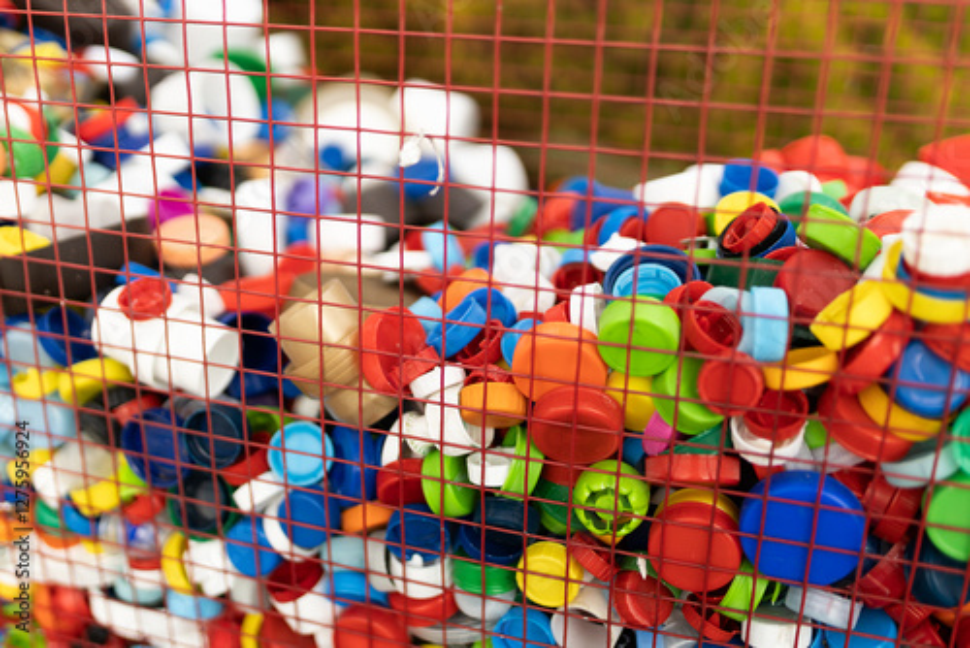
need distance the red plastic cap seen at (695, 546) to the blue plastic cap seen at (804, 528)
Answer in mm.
42
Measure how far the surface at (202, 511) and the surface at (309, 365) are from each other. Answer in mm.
96
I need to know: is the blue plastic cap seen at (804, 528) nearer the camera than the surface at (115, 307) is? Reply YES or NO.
YES
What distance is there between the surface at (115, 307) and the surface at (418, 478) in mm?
156
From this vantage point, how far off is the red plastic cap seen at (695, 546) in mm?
503
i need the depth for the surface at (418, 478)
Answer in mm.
547
